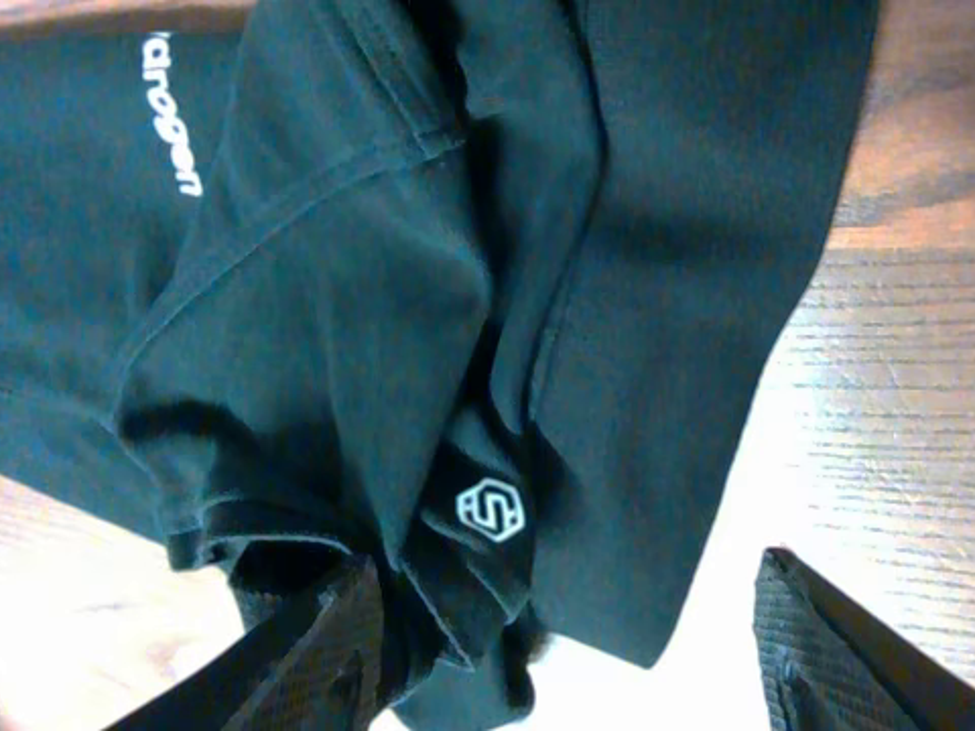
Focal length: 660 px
Query: Would the gripper still be short of the small white logo near (490, 508) after advancing 2 inches in the direction it points?
Result: Yep.
Query: how far to strafe and how far to raise or lower to aim at the garment near (372, 254)
Result: Left by 2.1 inches, then up by 0.9 inches.
Query: teleop check: sideways distance from claw to the small white logo near (490, 508)?
Result: Left by 0.8 inches.
